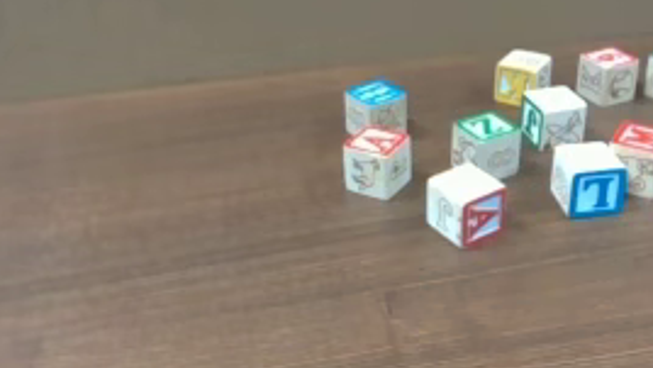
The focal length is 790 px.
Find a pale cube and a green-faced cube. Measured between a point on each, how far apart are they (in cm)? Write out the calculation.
Pale cube: pixel (588, 166), depth ~ 42.3 cm
Green-faced cube: pixel (483, 137), depth ~ 45.8 cm
Difference across the image ~ 5.3 cm
Depth difference = 45.8 - 42.3 = 3.5 cm
Total distance = sqrt(difference across the image**2 + depth difference**2) = sqrt(5.3**2 + 3.5**2) = 6.4 cm
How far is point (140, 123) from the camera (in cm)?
56.0
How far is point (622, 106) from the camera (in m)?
0.55
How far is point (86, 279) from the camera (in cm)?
40.7
